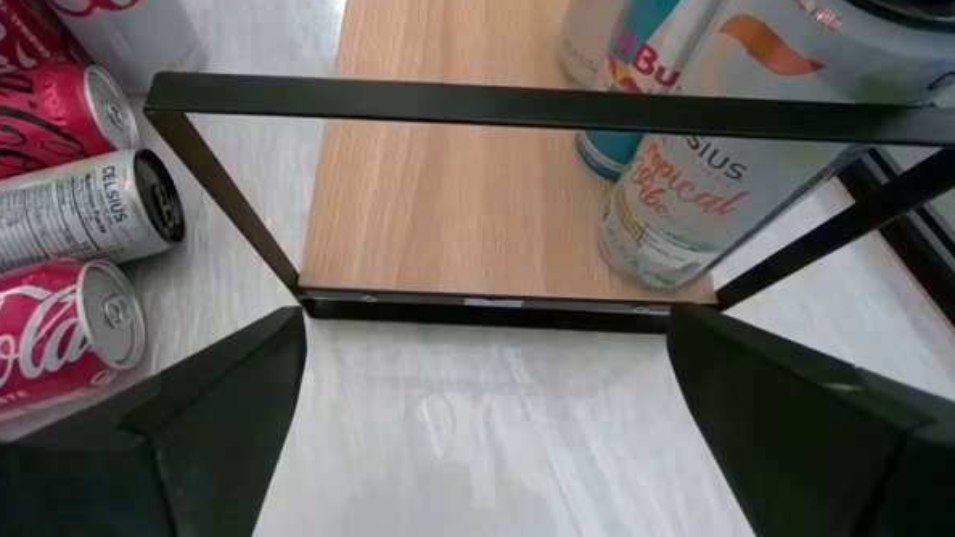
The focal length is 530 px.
With respect to the fingertips, the silver can near (x=84, y=209) shows up on the left side of the frame.
to line up with the gripper, the pink-and-white can near (x=34, y=330) should go in the frame to the right.
In this shot, the vertical image direction of the pink-and-white can near (x=34, y=330) with respect to the silver can near (x=84, y=209) is down.
